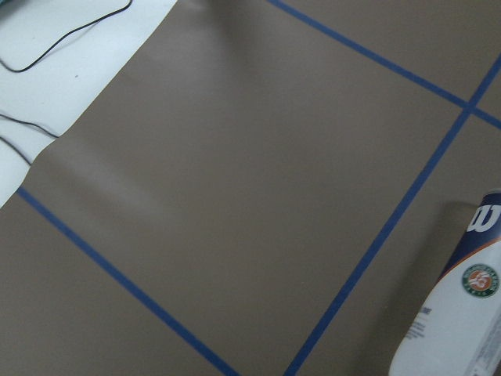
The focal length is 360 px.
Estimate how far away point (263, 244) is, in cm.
41.9
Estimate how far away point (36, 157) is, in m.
0.49
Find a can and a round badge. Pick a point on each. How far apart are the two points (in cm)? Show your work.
Can: pixel (452, 337), depth ≈ 32.0 cm
Round badge: pixel (481, 280), depth ≈ 32.8 cm
Gap in the image plane ≈ 5.7 cm
Depth gap = 32.8 − 32.0 = 0.8 cm
Distance = √(gap in the image plane² + depth gap²) = √(5.7² + 0.8²) = 5.8 cm
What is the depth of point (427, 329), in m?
0.33
